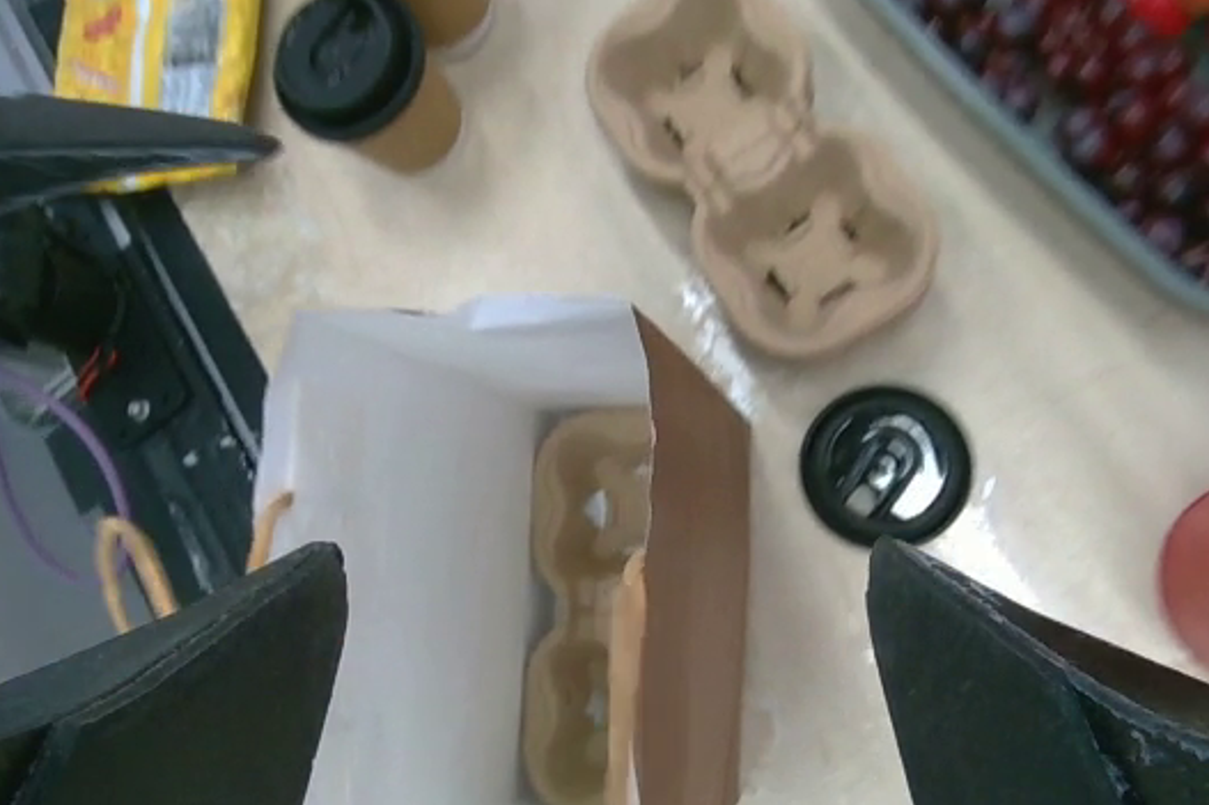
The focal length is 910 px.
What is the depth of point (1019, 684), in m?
0.094
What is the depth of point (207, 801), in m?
0.099
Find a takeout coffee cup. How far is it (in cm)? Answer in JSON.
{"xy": [356, 83], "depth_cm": 47.3}
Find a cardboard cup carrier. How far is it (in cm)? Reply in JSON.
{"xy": [810, 232], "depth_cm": 47.4}
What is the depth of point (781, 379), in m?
0.503
